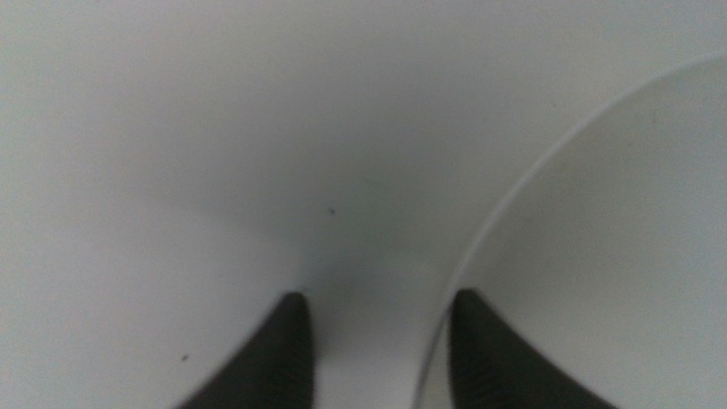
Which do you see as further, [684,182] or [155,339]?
[684,182]

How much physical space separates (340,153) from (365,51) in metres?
0.027

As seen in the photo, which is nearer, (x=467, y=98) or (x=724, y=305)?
(x=467, y=98)

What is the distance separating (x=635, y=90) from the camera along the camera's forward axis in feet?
0.489

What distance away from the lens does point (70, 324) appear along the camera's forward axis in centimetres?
12.2

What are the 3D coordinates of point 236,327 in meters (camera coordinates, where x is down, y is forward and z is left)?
(0.031, 0.130, 0.032)

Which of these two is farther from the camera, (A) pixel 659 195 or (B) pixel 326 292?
(A) pixel 659 195

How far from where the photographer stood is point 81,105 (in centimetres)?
12.0

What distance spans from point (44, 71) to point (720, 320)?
0.202 meters

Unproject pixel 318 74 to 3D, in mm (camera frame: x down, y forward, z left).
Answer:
(-33, 131, 11)

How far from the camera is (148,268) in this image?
0.125m

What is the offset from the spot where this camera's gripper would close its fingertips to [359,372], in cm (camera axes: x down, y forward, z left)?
(1.3, 1.8, 0.5)

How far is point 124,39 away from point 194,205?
4.2 centimetres

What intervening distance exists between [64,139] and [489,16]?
0.363ft

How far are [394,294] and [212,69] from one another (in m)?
0.074

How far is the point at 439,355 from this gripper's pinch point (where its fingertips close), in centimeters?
2.8

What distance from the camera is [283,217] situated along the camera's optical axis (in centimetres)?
13.1

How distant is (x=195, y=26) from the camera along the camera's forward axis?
0.408ft

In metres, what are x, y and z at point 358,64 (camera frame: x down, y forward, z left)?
(-0.036, 0.133, 0.001)

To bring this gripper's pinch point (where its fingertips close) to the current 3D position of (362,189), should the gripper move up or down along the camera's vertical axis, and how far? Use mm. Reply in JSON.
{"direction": "up", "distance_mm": 35}

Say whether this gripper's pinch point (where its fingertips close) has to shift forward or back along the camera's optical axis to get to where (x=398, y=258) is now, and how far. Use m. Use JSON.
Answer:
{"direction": "forward", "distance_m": 0.018}

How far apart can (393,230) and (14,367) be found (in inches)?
3.78

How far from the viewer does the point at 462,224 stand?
0.462 ft

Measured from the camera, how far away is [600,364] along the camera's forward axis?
153 millimetres

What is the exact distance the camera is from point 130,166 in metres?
0.123
